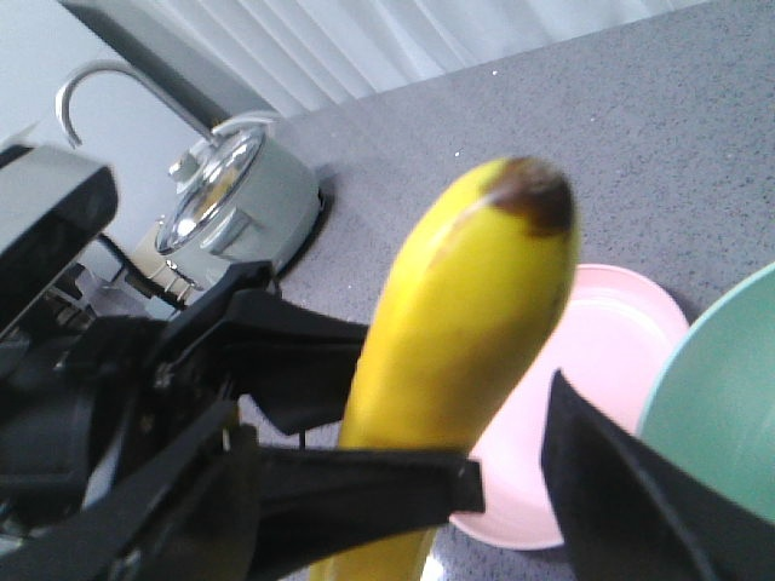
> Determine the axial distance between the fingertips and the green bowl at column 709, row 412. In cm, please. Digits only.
12.4
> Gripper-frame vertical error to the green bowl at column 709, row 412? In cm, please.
7.4 down
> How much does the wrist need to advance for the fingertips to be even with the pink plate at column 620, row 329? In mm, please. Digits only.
262
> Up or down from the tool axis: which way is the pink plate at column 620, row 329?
down
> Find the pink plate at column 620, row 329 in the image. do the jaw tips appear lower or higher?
Lower.
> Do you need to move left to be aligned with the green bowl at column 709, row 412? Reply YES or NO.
NO.
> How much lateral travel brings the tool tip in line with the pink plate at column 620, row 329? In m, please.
0.151 to the right
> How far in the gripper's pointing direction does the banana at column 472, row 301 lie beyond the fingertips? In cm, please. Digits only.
0.7
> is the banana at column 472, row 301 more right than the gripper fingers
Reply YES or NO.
YES.
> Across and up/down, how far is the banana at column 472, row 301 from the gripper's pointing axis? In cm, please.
1.4 to the right; 2.6 up
